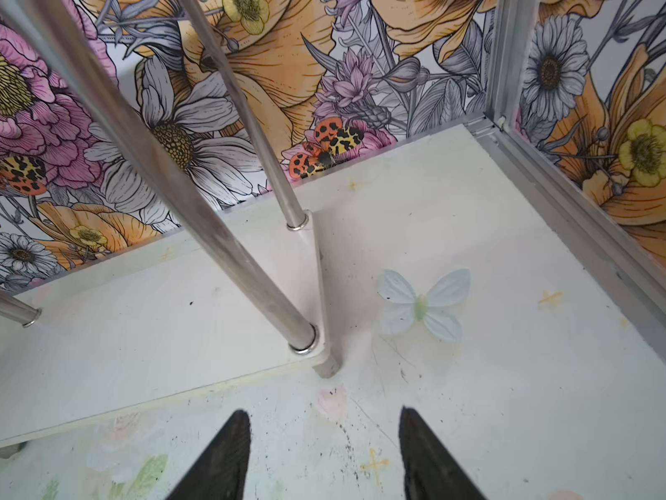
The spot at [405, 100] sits 19.6 inches from the camera.
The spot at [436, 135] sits 19.4 inches from the camera.
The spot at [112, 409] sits 11.2 inches from the camera.
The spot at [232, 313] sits 12.3 inches from the camera.
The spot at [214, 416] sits 12.4 inches from the camera.
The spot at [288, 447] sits 10.8 inches from the camera.
